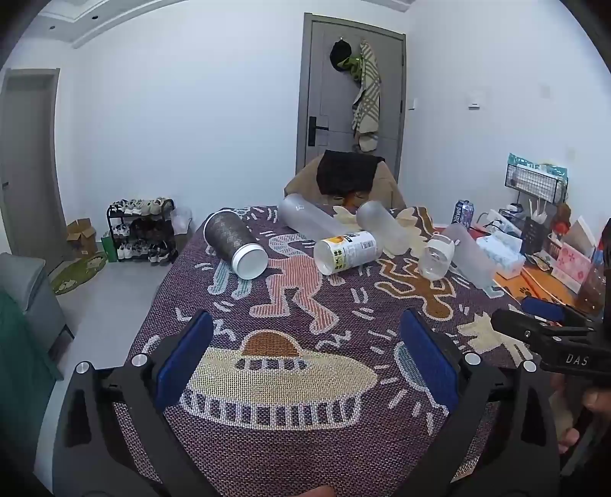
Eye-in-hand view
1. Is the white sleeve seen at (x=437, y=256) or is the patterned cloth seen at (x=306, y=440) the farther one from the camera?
the white sleeve
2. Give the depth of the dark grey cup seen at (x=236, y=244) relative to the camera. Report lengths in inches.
14.8 inches
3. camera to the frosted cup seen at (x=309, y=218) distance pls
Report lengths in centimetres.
52.6 centimetres
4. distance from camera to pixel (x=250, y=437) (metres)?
0.157 metres
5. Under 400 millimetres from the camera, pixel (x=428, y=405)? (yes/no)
yes
